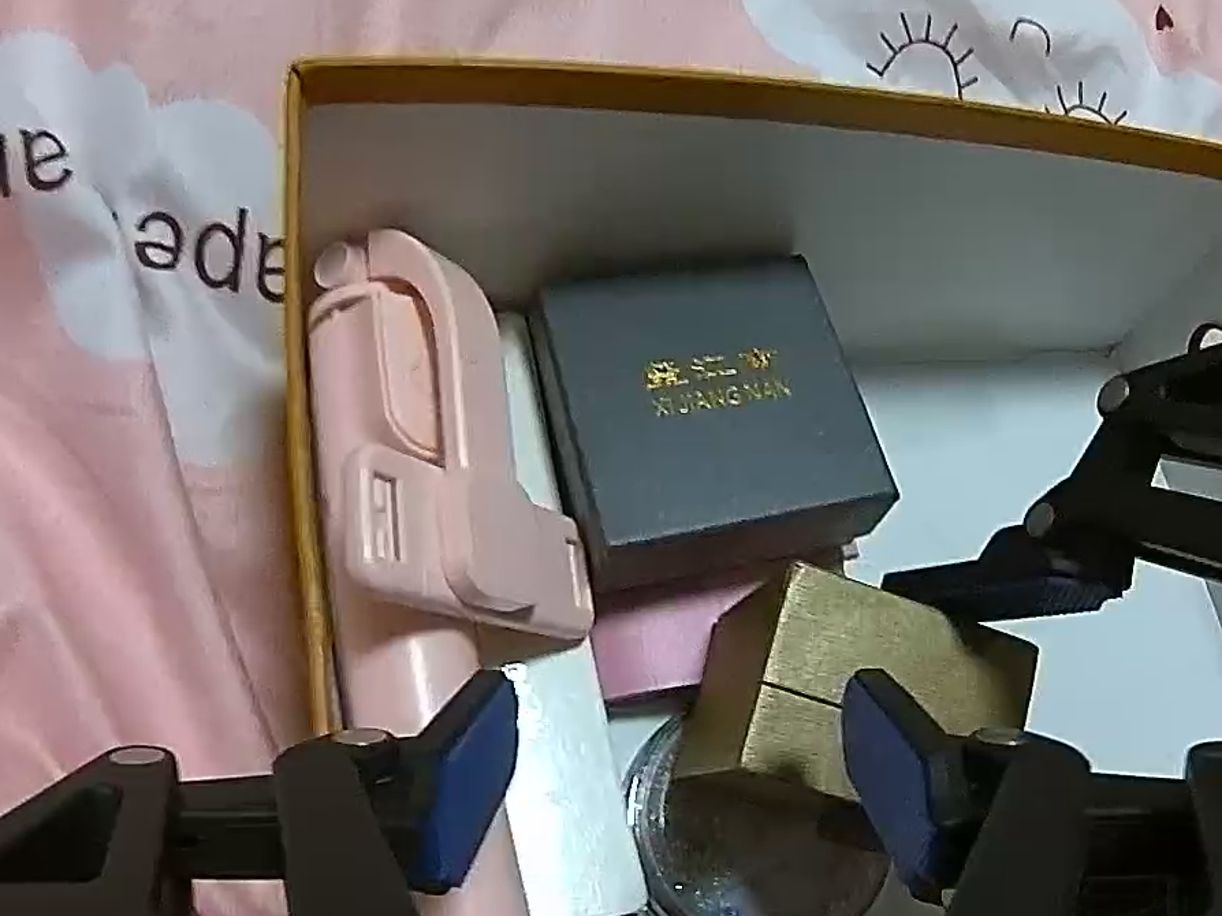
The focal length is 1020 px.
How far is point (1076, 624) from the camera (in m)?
0.312
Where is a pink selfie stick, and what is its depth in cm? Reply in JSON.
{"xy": [433, 542], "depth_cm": 18.4}
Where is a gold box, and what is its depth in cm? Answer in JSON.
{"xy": [783, 659], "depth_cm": 19.3}
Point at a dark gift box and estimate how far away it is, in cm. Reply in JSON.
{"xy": [715, 436], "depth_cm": 23.9}
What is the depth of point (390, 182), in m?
0.213
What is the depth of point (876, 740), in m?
0.128
